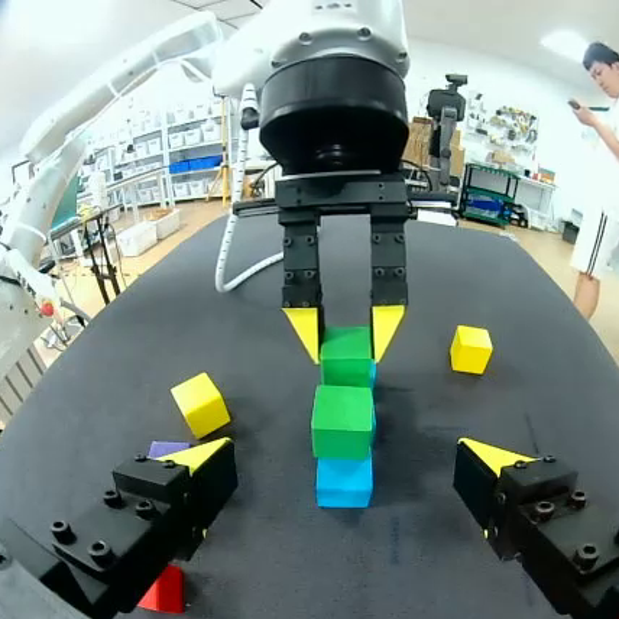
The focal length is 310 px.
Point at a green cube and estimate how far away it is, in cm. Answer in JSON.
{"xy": [342, 412], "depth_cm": 15.1}
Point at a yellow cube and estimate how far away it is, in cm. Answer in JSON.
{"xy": [197, 396], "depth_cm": 18.5}
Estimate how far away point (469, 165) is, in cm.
338.4
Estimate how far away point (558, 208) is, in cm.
376.7
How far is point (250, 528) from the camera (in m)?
0.146
